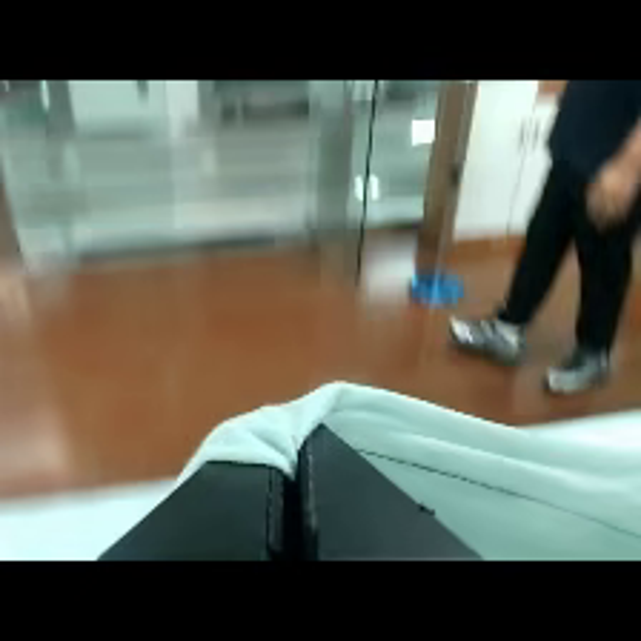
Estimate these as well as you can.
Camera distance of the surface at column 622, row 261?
The estimated depth of the surface at column 622, row 261 from the camera is 4.9 feet.

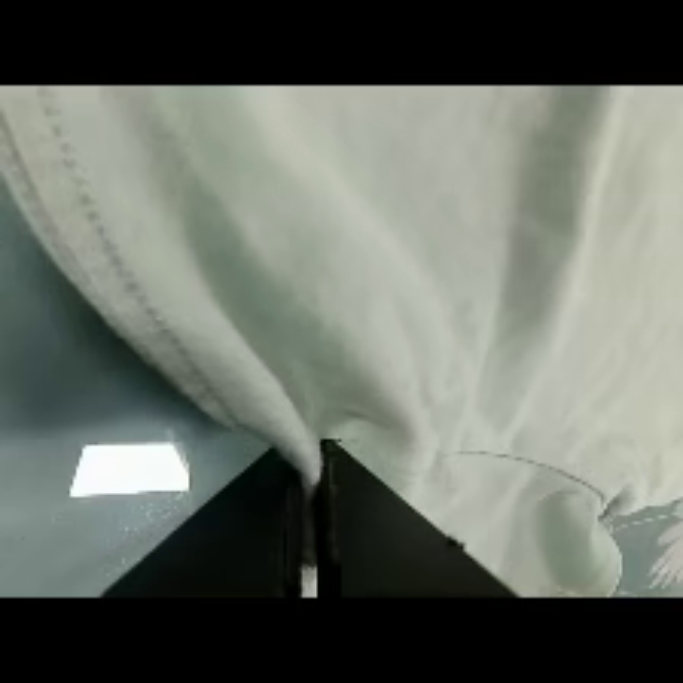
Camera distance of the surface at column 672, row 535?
The estimated depth of the surface at column 672, row 535 from the camera is 1.3 feet.

